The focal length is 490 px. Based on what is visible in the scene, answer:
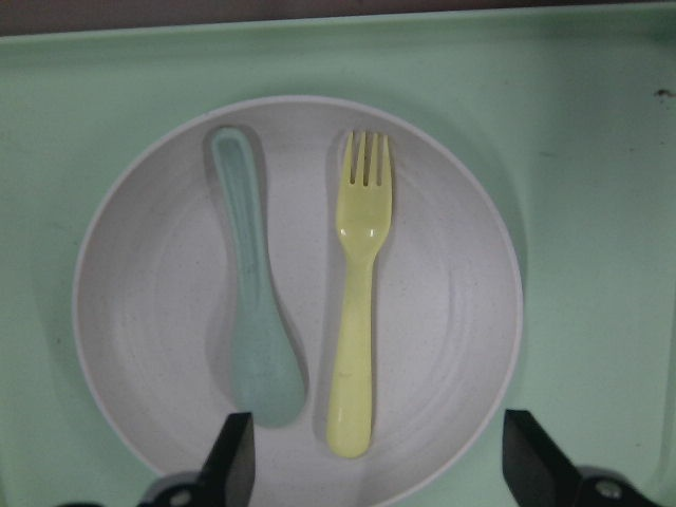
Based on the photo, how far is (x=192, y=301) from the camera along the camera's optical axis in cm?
23.5

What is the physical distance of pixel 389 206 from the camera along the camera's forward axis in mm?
223

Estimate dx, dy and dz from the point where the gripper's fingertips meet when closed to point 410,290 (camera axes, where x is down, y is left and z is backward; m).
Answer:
(-0.040, -0.022, -0.078)

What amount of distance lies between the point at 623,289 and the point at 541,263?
0.045 metres

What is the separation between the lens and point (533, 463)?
125 millimetres

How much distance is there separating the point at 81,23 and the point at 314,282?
15.3cm

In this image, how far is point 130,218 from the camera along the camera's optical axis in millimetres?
214

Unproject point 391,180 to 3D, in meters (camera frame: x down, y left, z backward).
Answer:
(-0.034, -0.023, -0.220)

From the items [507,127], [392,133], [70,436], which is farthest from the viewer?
[70,436]

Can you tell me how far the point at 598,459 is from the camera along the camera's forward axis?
264mm

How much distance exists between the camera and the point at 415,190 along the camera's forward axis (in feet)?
0.741

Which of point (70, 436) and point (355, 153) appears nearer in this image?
point (355, 153)

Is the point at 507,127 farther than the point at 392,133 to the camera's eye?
Yes

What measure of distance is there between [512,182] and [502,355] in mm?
82

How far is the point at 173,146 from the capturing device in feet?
0.664

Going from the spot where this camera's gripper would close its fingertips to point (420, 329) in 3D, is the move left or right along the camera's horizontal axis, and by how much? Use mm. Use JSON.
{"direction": "right", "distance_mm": 28}

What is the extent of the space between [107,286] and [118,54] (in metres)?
0.102

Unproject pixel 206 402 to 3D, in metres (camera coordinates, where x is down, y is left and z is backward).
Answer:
(0.074, 0.067, -0.245)

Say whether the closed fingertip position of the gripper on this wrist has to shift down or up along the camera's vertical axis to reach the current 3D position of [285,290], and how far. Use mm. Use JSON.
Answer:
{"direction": "up", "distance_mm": 41}

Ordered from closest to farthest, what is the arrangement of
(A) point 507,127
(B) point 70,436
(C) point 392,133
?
(C) point 392,133 → (A) point 507,127 → (B) point 70,436

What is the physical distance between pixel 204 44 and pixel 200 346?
0.140 m

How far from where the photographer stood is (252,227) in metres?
0.225

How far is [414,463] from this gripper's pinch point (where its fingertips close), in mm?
104

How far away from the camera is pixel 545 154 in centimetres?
23.1

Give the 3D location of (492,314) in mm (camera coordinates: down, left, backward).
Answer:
(28, -73, -232)

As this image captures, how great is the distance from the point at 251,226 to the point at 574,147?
0.510ft

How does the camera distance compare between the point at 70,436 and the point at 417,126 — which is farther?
the point at 70,436
